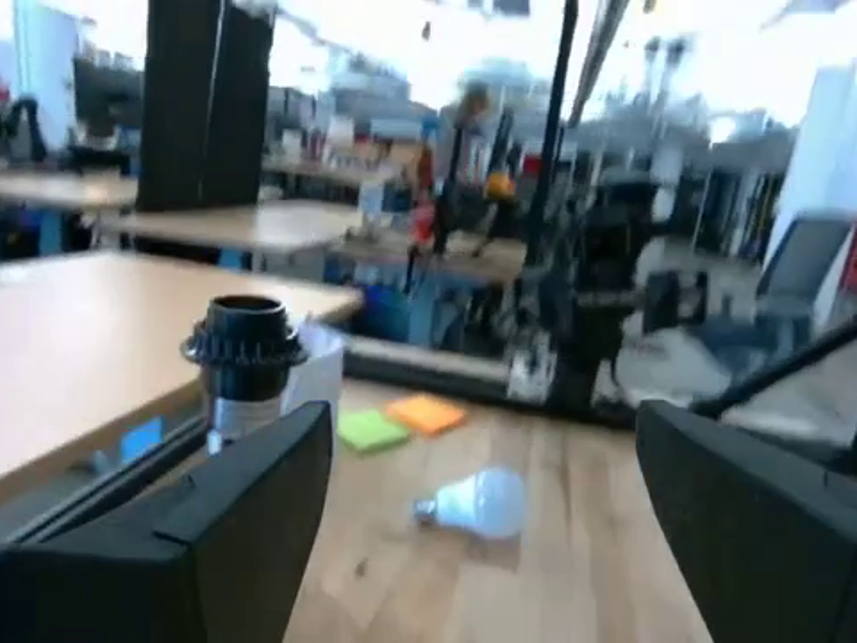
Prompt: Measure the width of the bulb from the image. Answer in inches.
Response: 1.9 inches

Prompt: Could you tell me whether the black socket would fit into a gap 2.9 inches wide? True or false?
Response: True

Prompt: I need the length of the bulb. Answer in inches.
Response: 3.9 inches

